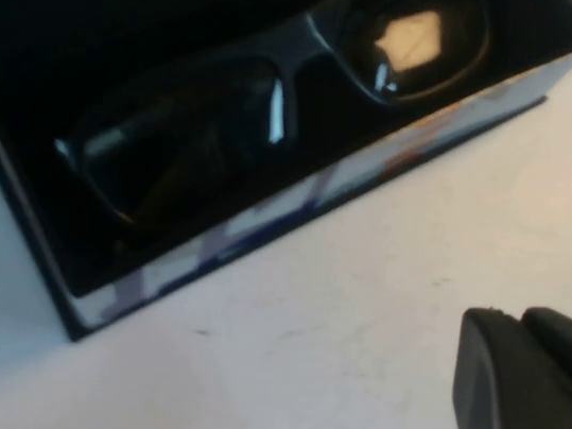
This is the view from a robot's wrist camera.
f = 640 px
How far away does pixel (x=408, y=332) sit from the point where this was shot (mm)? A rough figure will do. Answer in a sentence. -> The distance between the camera and pixel (x=408, y=332) comes out to 194 millimetres.
What's the depth to pixel (x=208, y=348) (mm)? A rough figure will do. Tell me briefly. -> The camera is separated from pixel (x=208, y=348) by 182 millimetres.
Please tell me the depth of pixel (x=360, y=193) as seen from the camera. Report lengths in mm. A rough figure will do. Tell me briefly. -> The depth of pixel (x=360, y=193) is 211 millimetres.
How far is pixel (x=284, y=247) to pixel (x=171, y=354) (mm)? A rough figure will do. Answer in a sentence. -> The direct distance between pixel (x=284, y=247) and pixel (x=171, y=354) works out to 48 millimetres.
Find the depth of pixel (x=351, y=327). Report lengths in mm. A rough figure will do. Answer in a sentence. -> The distance between the camera and pixel (x=351, y=327) comes out to 193 millimetres.
I need the actual distance from pixel (x=360, y=193) to pixel (x=436, y=278), not the on-screen one. Report lengths in mm. A rough figure will do. Tell me briefly. -> The distance from pixel (x=360, y=193) to pixel (x=436, y=278) is 36 millimetres.
How far off is pixel (x=171, y=354) from whoever took this picture (mm)? A rough figure will do. Tell me briefly. -> The scene depth at pixel (x=171, y=354) is 180 millimetres.
What's the camera's distance to pixel (x=436, y=278) (mm)? A rough figure will do. Tell me briefly. -> The distance from the camera to pixel (x=436, y=278) is 202 millimetres.
